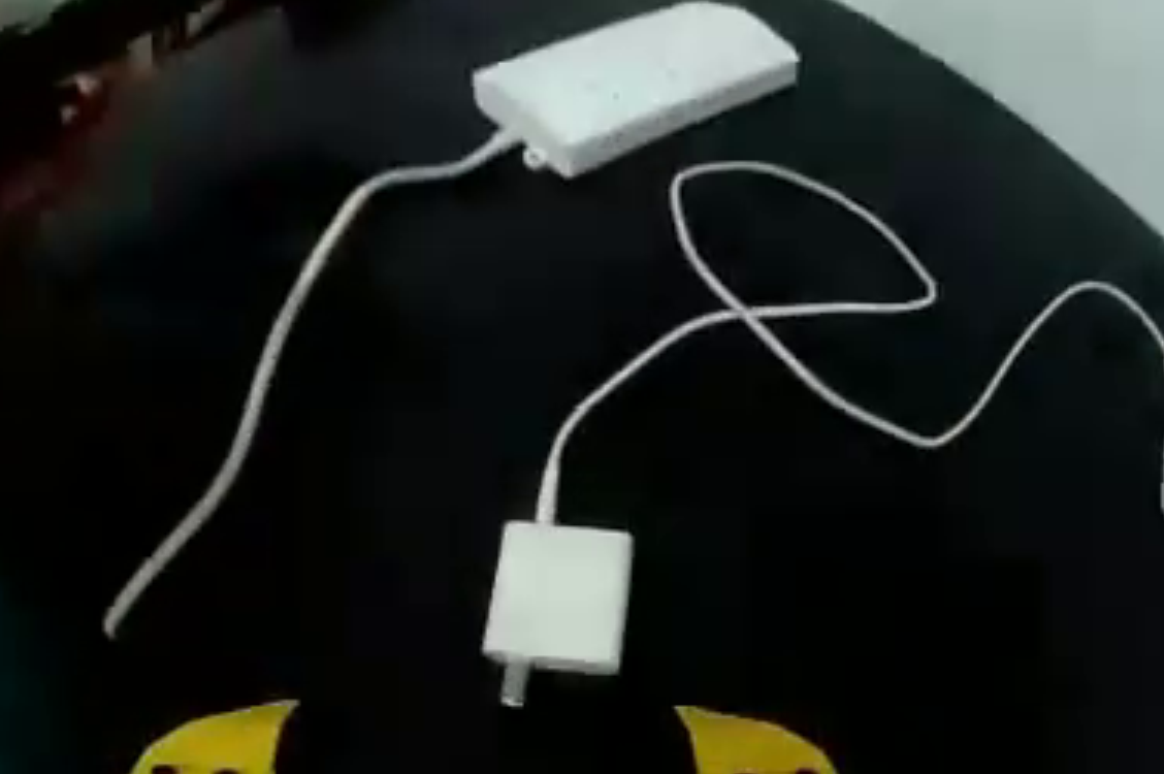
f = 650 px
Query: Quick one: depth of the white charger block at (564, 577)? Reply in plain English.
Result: Approximately 21.1cm.
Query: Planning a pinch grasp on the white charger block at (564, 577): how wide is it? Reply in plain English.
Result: Best guess: 4.5cm.
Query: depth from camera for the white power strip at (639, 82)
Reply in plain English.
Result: It's about 35.5cm away.
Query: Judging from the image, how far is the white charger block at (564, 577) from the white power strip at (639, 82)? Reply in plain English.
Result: approx 29.9cm
